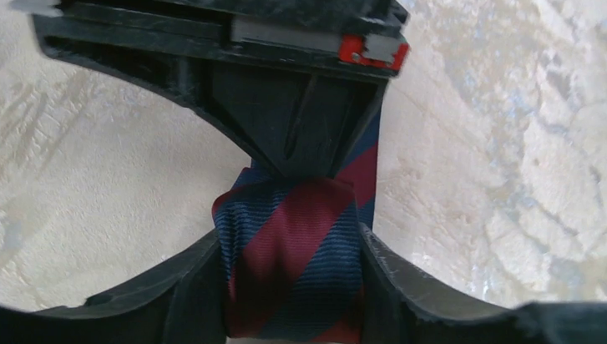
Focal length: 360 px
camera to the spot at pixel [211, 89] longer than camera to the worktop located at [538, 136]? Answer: no
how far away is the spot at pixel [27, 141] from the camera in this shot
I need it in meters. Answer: 0.184 meters
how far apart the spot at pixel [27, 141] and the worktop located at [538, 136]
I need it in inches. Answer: 11.1 inches
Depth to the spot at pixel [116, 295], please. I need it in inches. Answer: 3.0 inches
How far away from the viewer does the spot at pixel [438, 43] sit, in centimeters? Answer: 23.1 centimeters
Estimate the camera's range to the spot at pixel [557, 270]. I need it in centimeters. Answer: 18.3 centimeters
